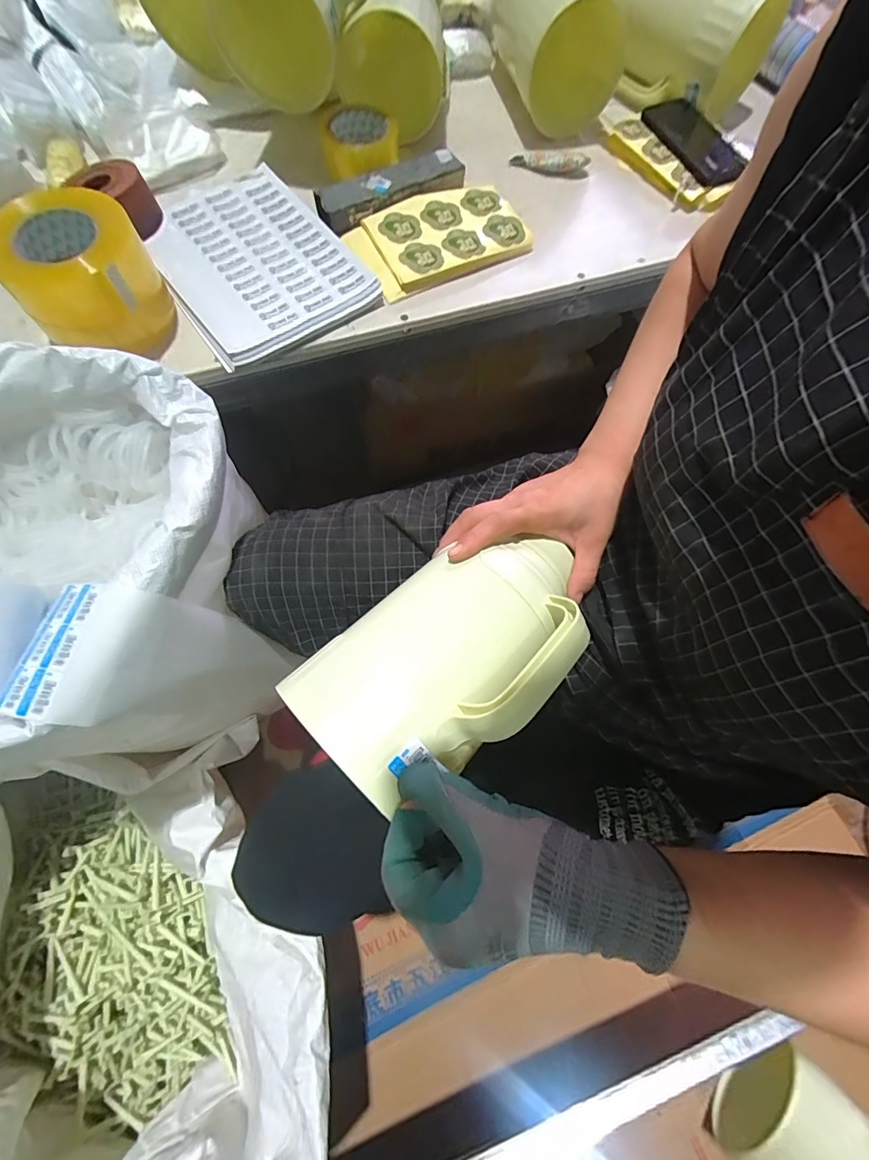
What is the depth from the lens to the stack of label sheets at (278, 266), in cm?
56.3
